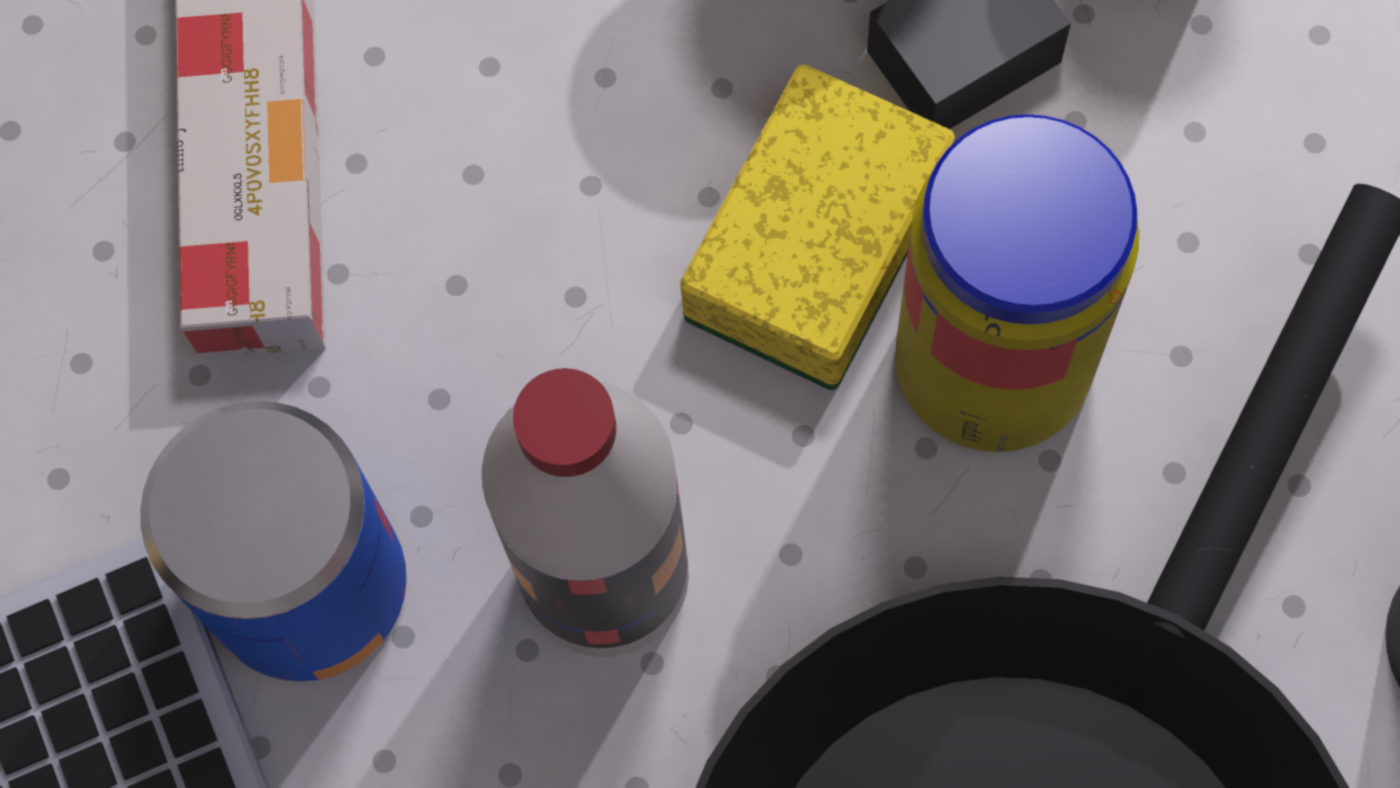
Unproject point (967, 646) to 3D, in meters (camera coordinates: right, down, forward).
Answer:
(0.095, 0.089, 0.918)

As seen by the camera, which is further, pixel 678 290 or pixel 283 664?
pixel 678 290

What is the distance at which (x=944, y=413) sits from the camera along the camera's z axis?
0.931 meters

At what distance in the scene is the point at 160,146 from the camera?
3.307 ft

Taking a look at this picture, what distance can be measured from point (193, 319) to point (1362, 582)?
1.431 feet

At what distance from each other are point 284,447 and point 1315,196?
406 mm

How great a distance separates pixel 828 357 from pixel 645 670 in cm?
13.1

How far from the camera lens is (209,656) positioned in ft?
3.054

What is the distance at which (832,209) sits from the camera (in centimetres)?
95.0

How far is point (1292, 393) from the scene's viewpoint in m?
0.900

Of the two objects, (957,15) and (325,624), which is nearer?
(325,624)

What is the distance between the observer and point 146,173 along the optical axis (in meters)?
1.005

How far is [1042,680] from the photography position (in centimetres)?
92.9

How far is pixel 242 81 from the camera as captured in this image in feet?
3.201

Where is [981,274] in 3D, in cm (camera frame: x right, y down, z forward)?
(8.9, -3.8, 82.1)

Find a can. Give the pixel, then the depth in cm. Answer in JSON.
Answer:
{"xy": [274, 540], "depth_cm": 84.3}

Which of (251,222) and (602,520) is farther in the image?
(251,222)

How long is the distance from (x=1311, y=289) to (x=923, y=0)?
0.186 m

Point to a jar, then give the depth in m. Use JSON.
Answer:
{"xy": [1014, 280], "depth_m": 0.820}
